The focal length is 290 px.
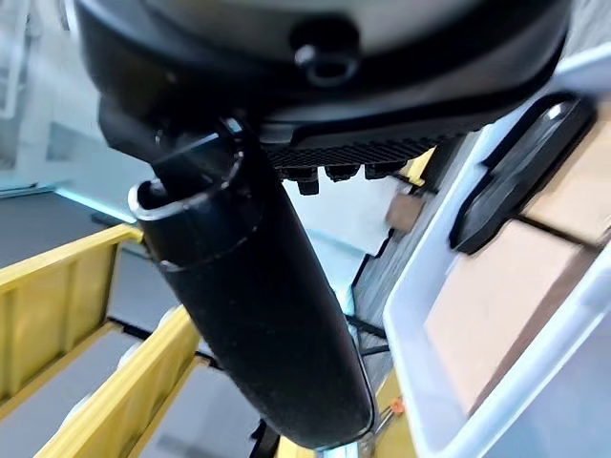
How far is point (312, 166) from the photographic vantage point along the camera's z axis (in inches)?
3.27

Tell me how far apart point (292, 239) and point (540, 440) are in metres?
0.35

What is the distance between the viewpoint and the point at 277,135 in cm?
6.1

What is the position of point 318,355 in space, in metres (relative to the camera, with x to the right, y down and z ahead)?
(0.003, 0.030, 0.074)

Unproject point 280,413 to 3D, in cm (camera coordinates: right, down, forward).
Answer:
(-0.7, 5.0, 8.2)

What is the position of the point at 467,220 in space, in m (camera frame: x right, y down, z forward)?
(0.291, -0.028, 0.528)

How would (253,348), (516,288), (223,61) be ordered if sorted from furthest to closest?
(516,288), (253,348), (223,61)

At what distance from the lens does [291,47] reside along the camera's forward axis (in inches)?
1.85

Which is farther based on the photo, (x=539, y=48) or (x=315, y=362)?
(x=315, y=362)

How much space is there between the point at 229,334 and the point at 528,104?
0.60m

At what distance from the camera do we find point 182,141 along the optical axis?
0.06m

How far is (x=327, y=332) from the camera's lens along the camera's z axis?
74mm

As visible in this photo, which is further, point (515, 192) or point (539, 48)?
point (515, 192)

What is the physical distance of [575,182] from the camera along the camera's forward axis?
14.96 inches

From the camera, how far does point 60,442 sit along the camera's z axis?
0.45 meters

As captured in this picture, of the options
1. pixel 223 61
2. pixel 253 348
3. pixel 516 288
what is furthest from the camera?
pixel 516 288

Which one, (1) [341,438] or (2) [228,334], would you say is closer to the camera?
(2) [228,334]

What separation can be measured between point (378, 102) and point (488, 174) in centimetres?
56.5

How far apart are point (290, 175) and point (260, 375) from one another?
65mm

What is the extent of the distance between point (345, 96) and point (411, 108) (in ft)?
0.04

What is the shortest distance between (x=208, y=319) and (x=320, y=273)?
2.9 cm

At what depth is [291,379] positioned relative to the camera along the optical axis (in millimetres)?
75

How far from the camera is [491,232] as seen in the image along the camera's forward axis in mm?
476
